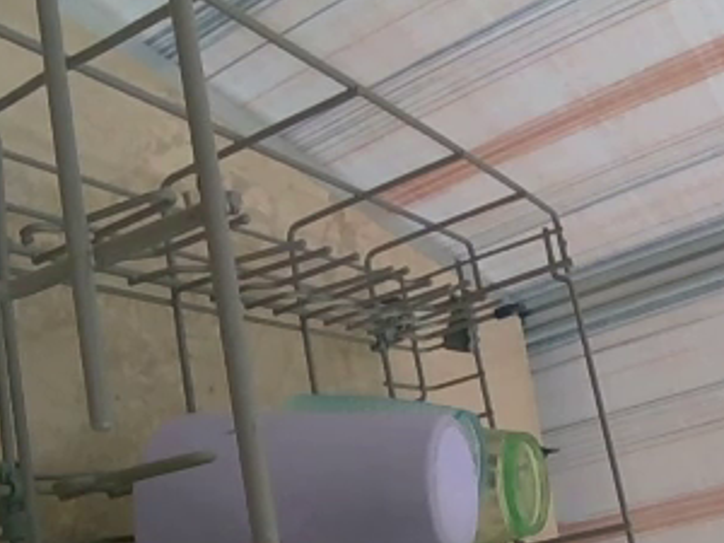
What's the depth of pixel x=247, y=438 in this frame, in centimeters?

17.6 cm

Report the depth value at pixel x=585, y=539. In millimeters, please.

963 mm

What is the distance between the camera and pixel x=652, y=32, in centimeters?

68.7 cm

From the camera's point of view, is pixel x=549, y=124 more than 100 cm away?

nope

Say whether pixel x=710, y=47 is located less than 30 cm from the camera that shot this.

nope

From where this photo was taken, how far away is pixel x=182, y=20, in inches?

7.9 in

